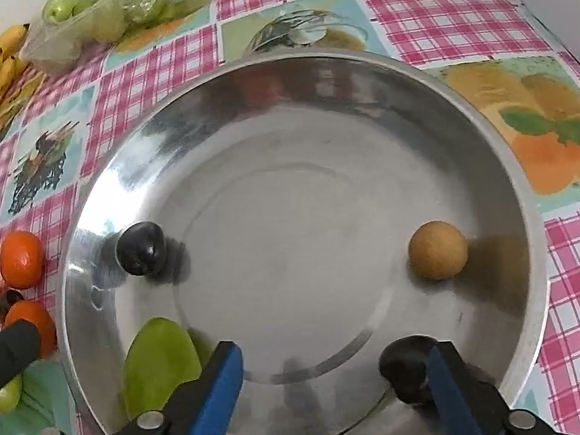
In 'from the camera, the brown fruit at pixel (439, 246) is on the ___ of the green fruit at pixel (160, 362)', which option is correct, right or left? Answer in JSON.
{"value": "right"}

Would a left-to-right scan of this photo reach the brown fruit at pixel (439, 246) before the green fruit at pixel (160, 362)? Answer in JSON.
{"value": "no"}

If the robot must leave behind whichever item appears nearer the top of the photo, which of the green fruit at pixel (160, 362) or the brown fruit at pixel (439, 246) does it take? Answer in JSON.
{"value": "the green fruit"}

